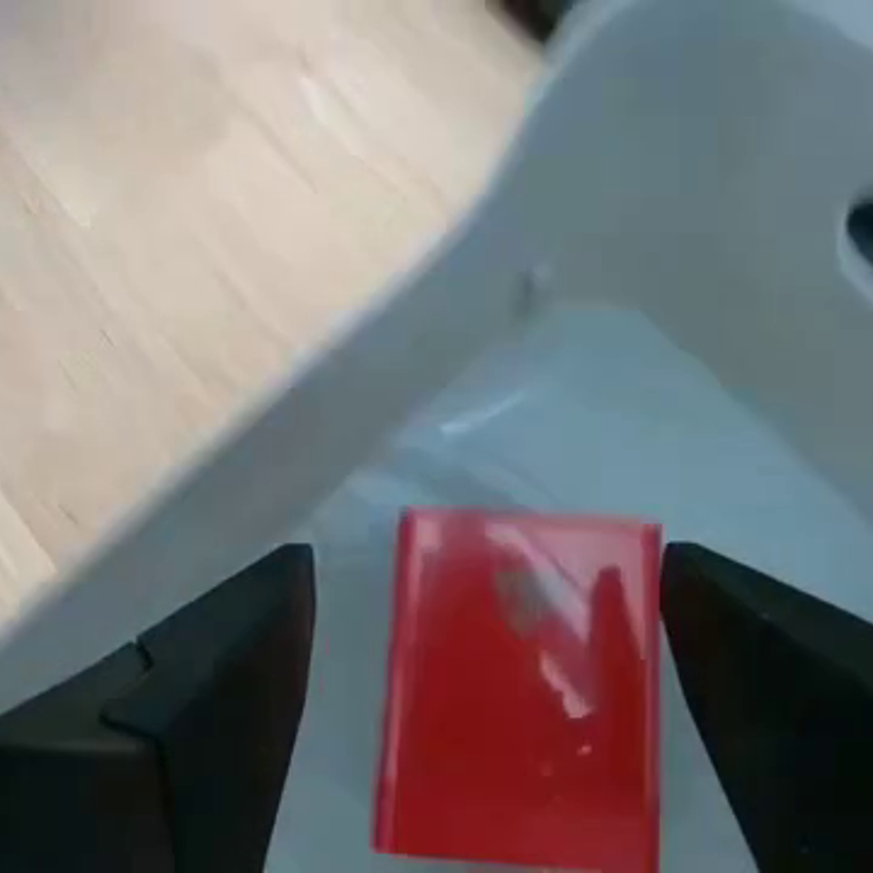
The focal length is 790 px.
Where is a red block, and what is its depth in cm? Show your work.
Pixel: (517, 687)
Opposite edges: (389, 683), (660, 697)
Span in the image = sqrt((660 - 389)^2 + (697 - 683)^2) = 271 px
True span: about 4.0 cm
Depth = focal length * true span / span in the image = 790 * 4.0 / 271 = 11.7 cm
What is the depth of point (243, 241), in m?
0.182
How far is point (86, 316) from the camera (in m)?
0.178
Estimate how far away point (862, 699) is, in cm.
6.5
